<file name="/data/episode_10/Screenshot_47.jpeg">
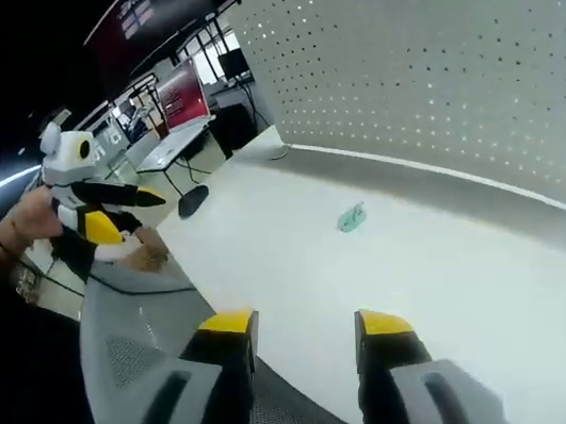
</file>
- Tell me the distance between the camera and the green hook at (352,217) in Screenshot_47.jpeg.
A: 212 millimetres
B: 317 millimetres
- B: 317 millimetres
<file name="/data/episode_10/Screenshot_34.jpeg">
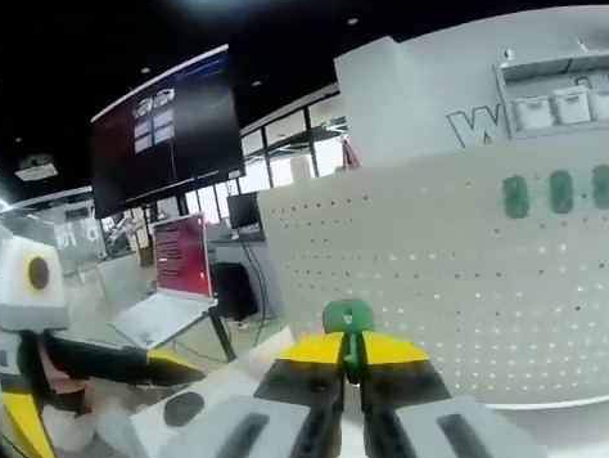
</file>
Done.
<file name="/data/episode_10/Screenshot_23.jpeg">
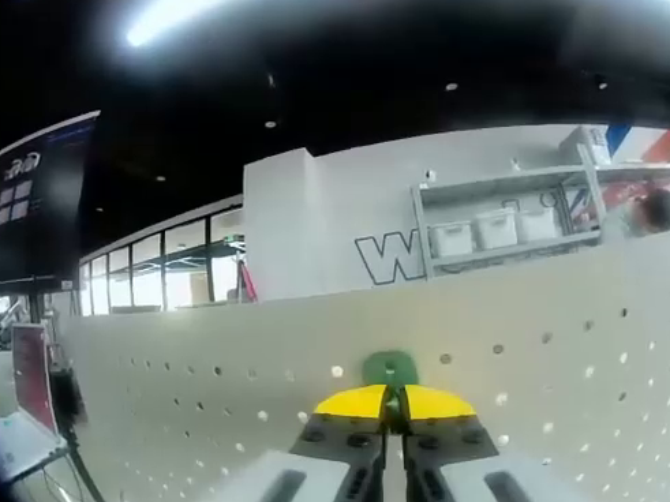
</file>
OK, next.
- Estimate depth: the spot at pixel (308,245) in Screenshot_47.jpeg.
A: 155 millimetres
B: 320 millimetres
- B: 320 millimetres
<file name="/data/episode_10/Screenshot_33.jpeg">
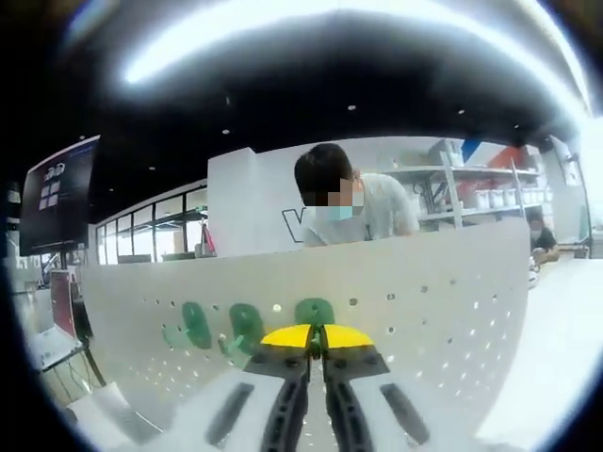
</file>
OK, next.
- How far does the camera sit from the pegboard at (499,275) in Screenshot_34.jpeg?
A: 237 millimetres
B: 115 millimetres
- A: 237 millimetres
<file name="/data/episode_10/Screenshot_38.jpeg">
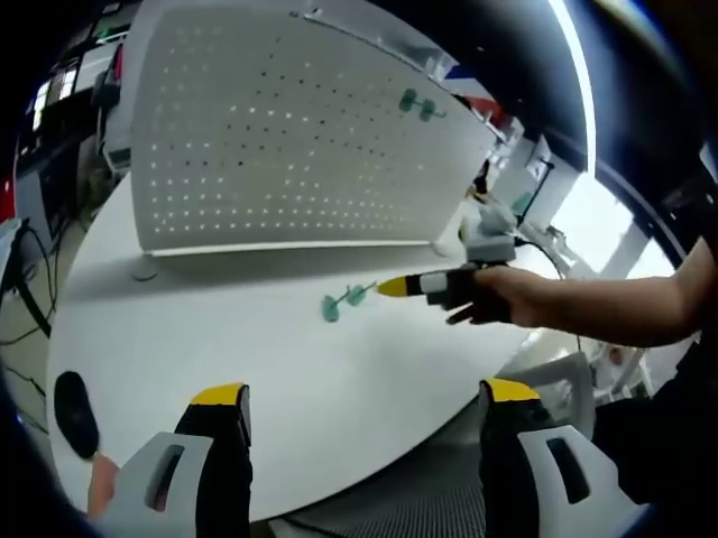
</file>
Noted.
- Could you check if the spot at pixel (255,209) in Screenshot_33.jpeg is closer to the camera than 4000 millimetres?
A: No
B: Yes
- B: Yes
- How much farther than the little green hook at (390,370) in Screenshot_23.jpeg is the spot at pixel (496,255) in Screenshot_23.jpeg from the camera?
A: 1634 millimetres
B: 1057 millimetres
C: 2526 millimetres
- A: 1634 millimetres
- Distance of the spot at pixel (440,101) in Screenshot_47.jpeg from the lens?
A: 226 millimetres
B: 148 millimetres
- A: 226 millimetres
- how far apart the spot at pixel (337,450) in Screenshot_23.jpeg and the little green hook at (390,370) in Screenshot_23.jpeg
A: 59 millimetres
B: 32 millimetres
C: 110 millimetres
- A: 59 millimetres
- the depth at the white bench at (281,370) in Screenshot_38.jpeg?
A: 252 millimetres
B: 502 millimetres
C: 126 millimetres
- A: 252 millimetres
